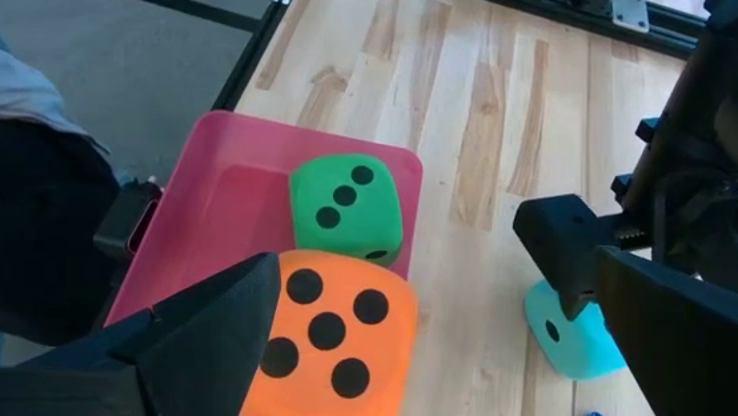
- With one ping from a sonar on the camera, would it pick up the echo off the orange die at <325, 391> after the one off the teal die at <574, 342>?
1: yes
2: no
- 2
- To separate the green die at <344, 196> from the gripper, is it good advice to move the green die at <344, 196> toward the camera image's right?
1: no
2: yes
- 1
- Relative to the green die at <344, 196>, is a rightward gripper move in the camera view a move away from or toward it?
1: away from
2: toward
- 1
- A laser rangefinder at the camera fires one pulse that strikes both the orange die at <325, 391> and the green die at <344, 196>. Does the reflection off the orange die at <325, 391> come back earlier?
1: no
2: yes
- 2
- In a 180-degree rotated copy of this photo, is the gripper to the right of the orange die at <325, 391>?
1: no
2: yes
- 1
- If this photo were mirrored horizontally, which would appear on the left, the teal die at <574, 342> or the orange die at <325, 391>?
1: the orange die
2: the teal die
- 2
